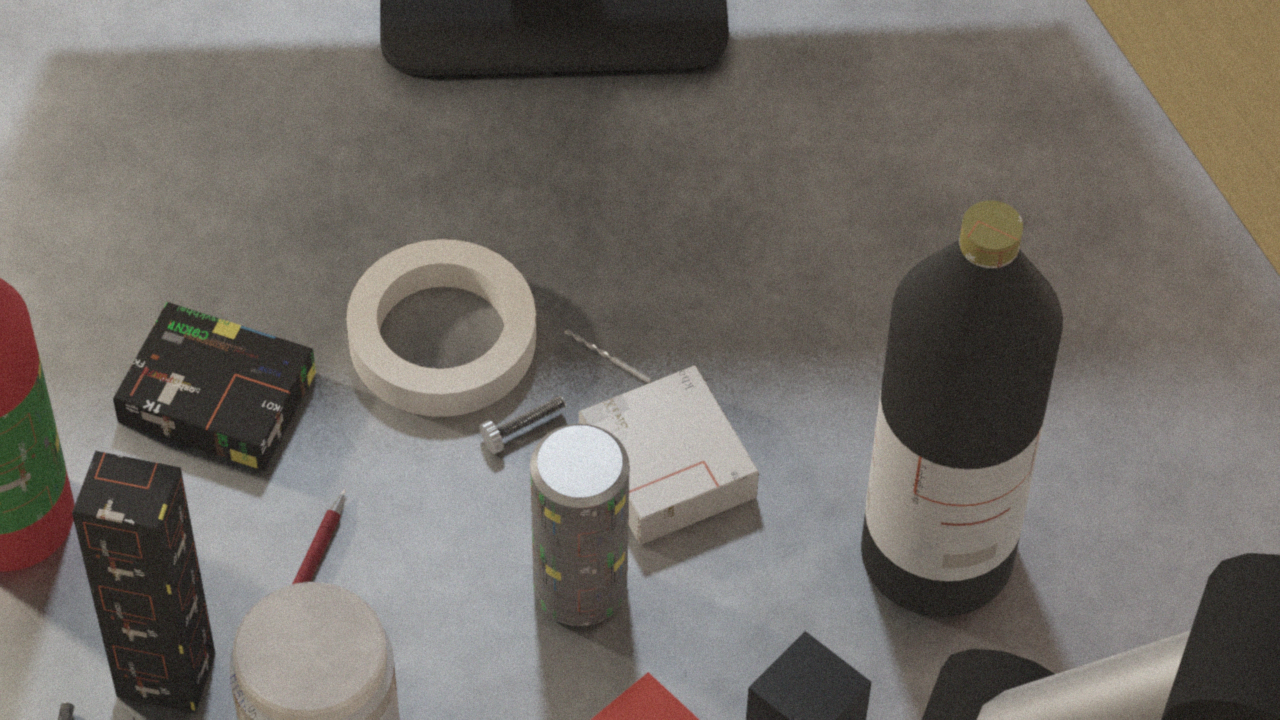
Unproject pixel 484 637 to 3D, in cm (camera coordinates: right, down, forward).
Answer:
(-8.7, 15.5, 186.8)

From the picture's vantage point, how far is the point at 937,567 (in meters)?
1.83

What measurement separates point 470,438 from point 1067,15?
0.49m

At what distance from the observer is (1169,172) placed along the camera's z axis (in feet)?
6.75

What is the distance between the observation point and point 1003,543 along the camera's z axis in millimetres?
1834

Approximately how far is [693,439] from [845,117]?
27.8cm

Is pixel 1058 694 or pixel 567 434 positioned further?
pixel 567 434

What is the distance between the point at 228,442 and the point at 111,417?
0.08m

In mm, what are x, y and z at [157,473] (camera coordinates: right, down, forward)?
(-245, 58, 1695)

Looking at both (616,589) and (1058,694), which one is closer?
(1058,694)

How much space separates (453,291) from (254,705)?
376 mm

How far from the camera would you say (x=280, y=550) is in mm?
1898

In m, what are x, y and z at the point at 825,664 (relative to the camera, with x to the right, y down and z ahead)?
(0.100, 0.165, 1.807)

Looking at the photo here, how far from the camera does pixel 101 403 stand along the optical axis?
1952 millimetres

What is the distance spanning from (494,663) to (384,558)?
0.09 meters

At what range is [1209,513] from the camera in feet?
6.30

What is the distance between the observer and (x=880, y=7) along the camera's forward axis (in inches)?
83.87

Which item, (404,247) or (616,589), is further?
(404,247)

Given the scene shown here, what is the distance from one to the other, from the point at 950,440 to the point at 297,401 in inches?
16.58

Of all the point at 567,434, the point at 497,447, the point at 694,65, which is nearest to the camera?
the point at 567,434

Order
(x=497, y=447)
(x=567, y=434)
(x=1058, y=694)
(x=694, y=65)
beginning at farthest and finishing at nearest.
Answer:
(x=694, y=65) > (x=497, y=447) > (x=567, y=434) > (x=1058, y=694)

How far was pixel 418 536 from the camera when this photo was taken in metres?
1.90

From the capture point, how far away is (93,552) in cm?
171.1
